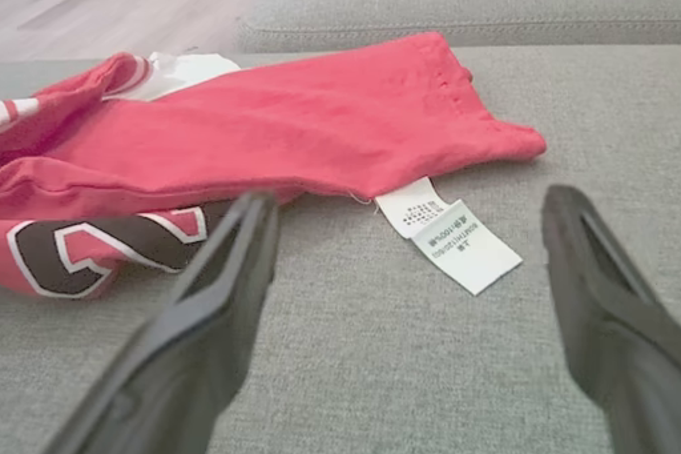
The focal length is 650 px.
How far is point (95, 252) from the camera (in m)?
0.22
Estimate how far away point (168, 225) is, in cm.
23.1
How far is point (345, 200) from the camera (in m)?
0.27
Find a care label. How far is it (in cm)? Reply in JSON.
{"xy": [456, 241], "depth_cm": 24.3}
